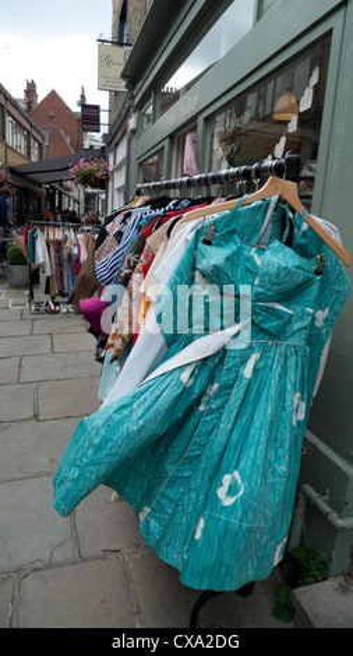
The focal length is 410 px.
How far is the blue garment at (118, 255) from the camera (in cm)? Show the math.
Opposite edges: (138, 212), (102, 288)
Actual span ≈ 44.4 cm
Span in the image = sqrt((138 - 102)^2 + (288 - 212)^2) = 84 px
Distance = focal length * actual span / span in the image = 410 * 44.4 / 84 = 216.7 cm
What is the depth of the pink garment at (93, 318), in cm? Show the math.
Opposite edges: (98, 296), (98, 335)
Actual span ≈ 19.6 cm
Span in the image = 335 - 296 = 39 px
Distance = focal length * actual span / span in the image = 410 * 19.6 / 39 = 206.1 cm
